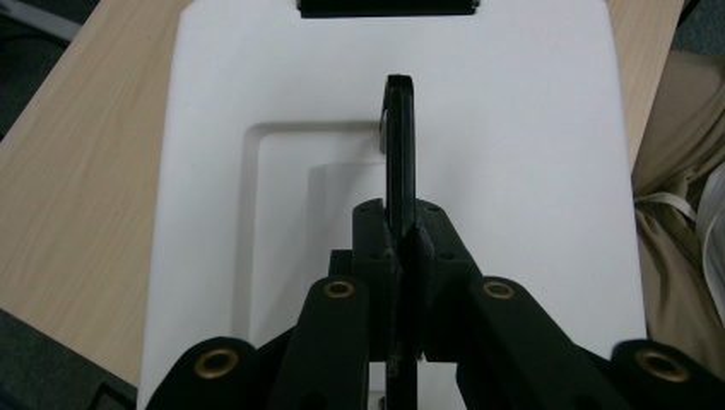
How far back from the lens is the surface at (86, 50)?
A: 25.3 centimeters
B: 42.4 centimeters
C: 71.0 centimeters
B
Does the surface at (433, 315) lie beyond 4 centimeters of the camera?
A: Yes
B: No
A
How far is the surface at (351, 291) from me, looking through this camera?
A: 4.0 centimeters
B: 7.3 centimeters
B
